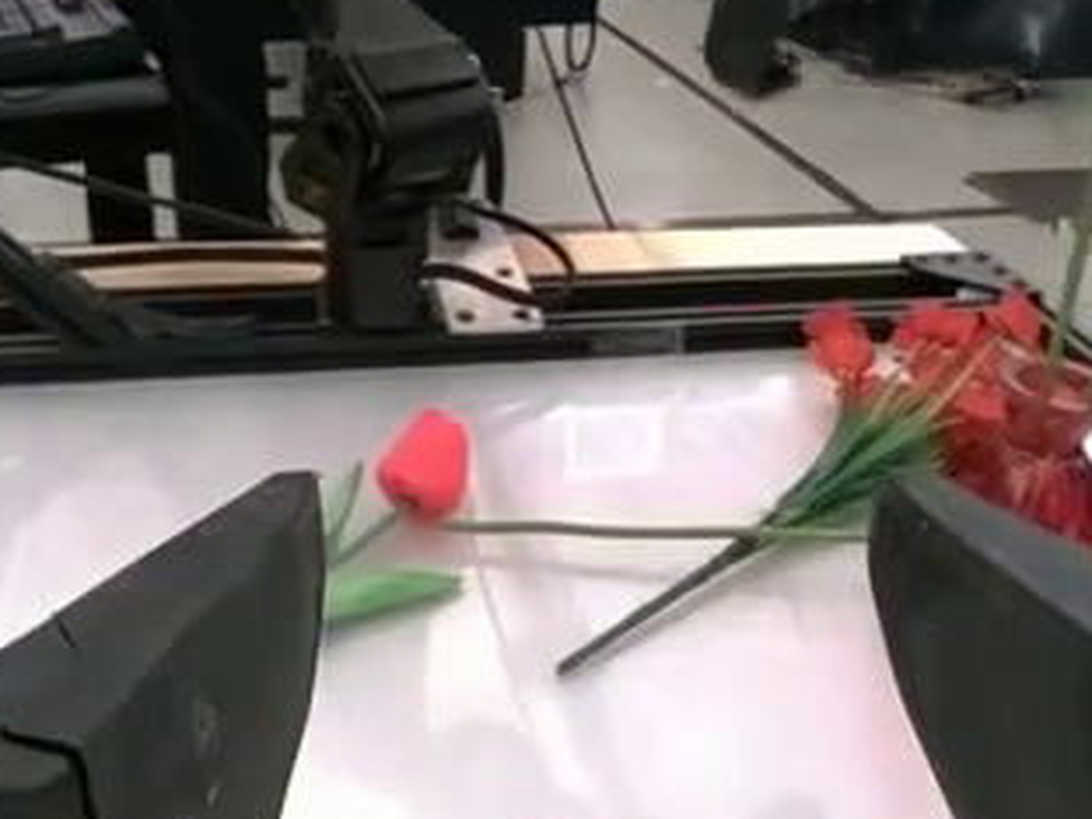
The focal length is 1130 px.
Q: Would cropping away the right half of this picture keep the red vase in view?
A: no
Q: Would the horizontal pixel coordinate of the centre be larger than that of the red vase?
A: no
